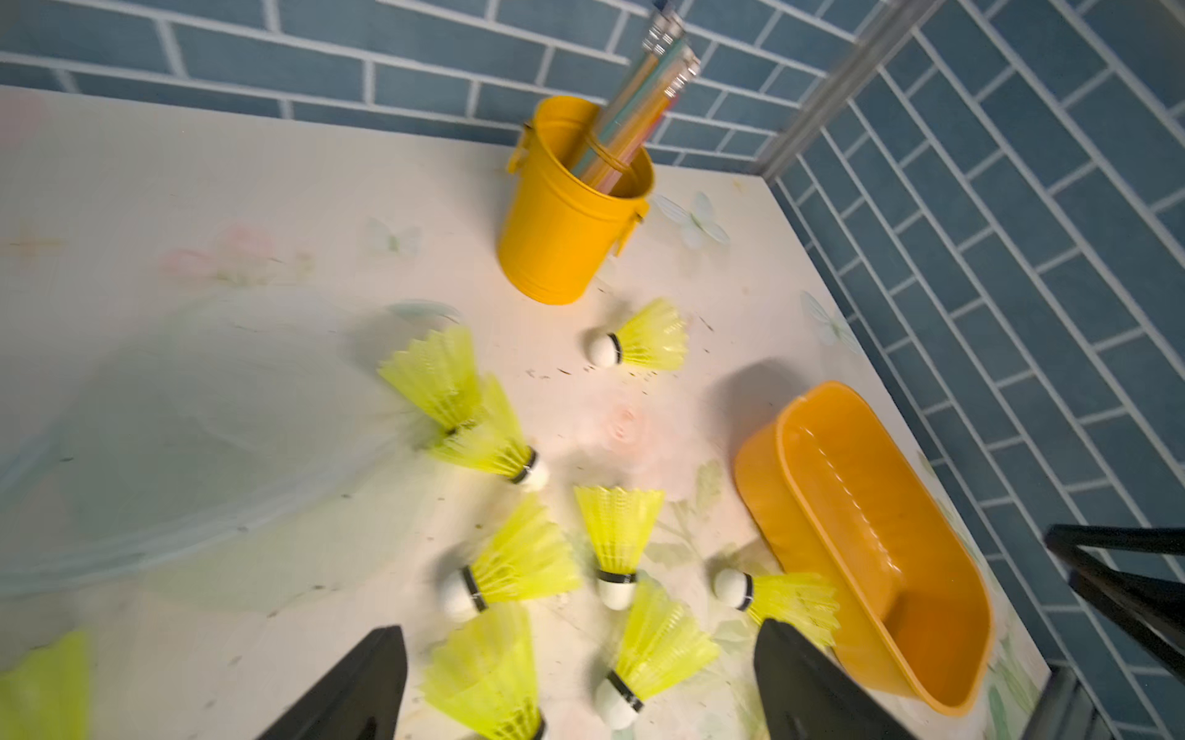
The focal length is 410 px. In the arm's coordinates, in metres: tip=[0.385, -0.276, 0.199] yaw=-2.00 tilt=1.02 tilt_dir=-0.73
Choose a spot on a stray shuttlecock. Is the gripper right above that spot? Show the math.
Stray shuttlecock: at (524, 566)
Where the gripper would land: (443, 627)
Offset right in the picture ≈ 0.035 m
Offset up in the picture ≈ 0.029 m
Picture right, in the arm's axes = (cos(yaw), sin(yaw)) = (cos(-2.00), sin(-2.00)) = (-0.416, -0.909)
Picture up, in the arm's axes = (-sin(yaw), cos(yaw)) = (0.909, -0.416)
Move = offset right × picture right + offset up × picture up = 0.035 × (-0.416, -0.909) + 0.029 × (0.909, -0.416) = (0.012, -0.044) m
Goal = tip + move = (0.385, -0.276) + (0.012, -0.044) = (0.397, -0.320) m
Length of the move = √(0.012² + (-0.044)²) = 0.046 m
Lined up (within 0.02 m)? 0.046 ≥ 0.02, so no
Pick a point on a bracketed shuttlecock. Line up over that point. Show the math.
Bracketed shuttlecock: at (479, 676)
Where the gripper would land: (443, 627)
Offset right in the picture ≈ 0.015 m
Offset up in the picture ≈ -0.021 m
Picture right, in the arm's axes = (cos(yaw), sin(yaw)) = (cos(-2.00), sin(-2.00)) = (-0.416, -0.909)
Picture up, in the arm's axes = (-sin(yaw), cos(yaw)) = (0.909, -0.416)
Move = offset right × picture right + offset up × picture up = 0.015 × (-0.416, -0.909) + (-0.021) × (0.909, -0.416) = (-0.025, -0.005) m
Goal = tip + move = (0.385, -0.276) + (-0.025, -0.005) = (0.360, -0.281) m
Length of the move = √((-0.025)² + (-0.005)²) = 0.025 m
Lined up to begin with (within 0.02 m)? 0.025 ≥ 0.02, so no
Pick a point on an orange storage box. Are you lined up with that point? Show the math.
Orange storage box: at (849, 517)
Where the gripper would land: (443, 627)
Offset right in the picture ≈ 0.400 m
Offset up in the picture ≈ 0.093 m
Picture right, in the arm's axes = (cos(yaw), sin(yaw)) = (cos(-2.00), sin(-2.00)) = (-0.416, -0.909)
Picture up, in the arm's axes = (-sin(yaw), cos(yaw)) = (0.909, -0.416)
Move = offset right × picture right + offset up × picture up = 0.400 × (-0.416, -0.909) + 0.093 × (0.909, -0.416) = (-0.082, -0.402) m
Goal = tip + move = (0.385, -0.276) + (-0.082, -0.402) = (0.303, -0.678) m
Length of the move = √((-0.082)² + (-0.402)²) = 0.410 m
Lined up (within 0.02 m)? 0.410 ≥ 0.02, so no
